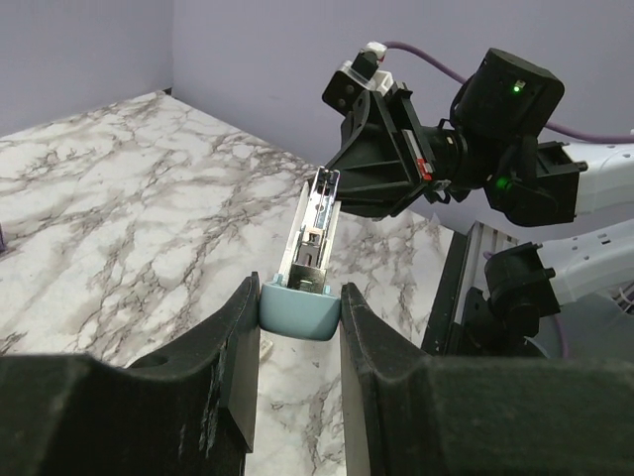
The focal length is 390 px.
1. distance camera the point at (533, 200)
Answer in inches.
13.9 inches
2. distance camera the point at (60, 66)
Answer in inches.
25.3 inches
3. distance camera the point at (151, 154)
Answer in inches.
26.5 inches
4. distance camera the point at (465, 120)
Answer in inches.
13.4 inches
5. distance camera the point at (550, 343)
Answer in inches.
22.6 inches
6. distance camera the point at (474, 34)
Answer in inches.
24.3 inches
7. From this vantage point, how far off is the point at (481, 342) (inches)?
20.3 inches
